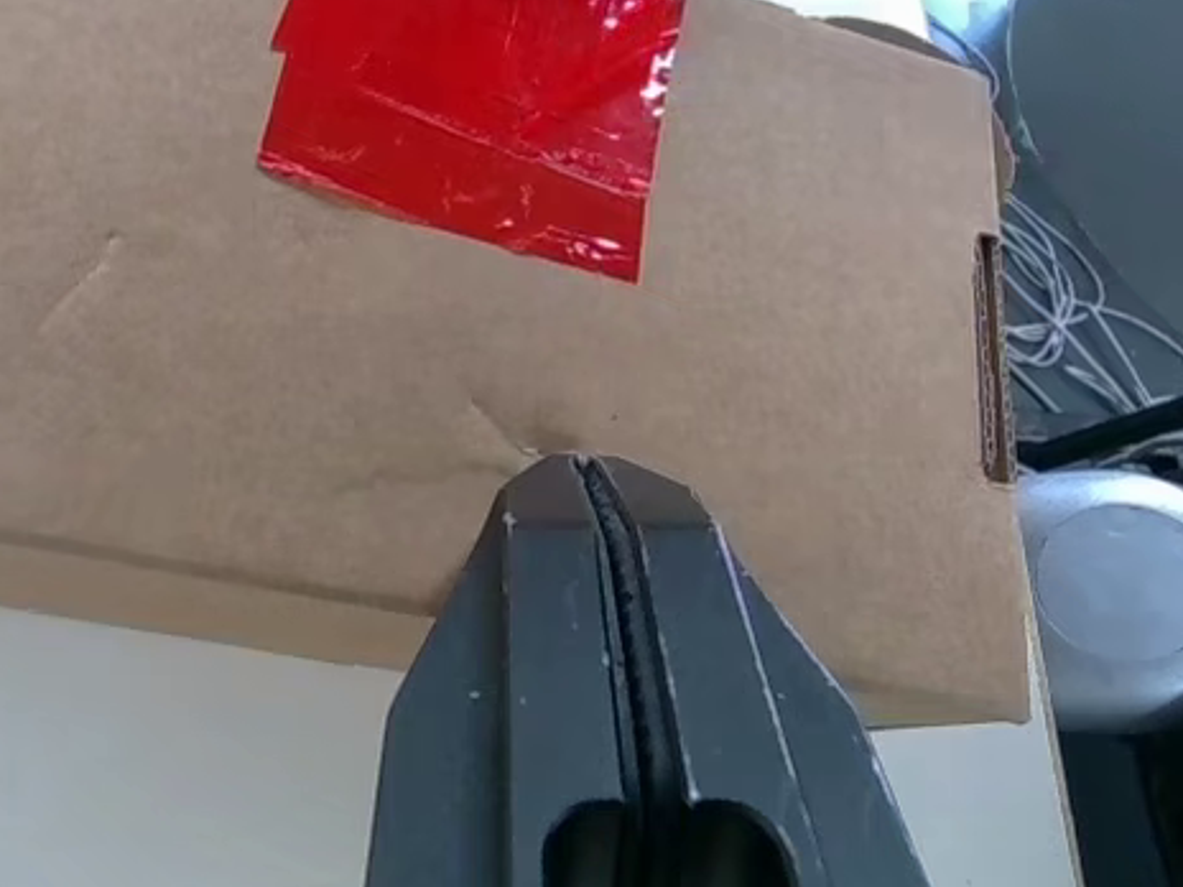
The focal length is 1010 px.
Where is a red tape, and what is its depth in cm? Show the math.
Pixel: (475, 77)
Edges: (286, 9), (656, 133)
Size in the image = sqrt((656 - 286)^2 + (133 - 9)^2) = 390 px
Physical size: about 4.9 cm
Distance from the camera = focal length * physical size / size in the image = 1010 * 4.9 / 390 = 12.7 cm
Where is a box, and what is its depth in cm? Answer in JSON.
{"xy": [39, 355], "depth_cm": 10.4}
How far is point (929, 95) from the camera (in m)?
0.144
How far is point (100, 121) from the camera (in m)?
0.115
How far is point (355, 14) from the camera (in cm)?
12.7
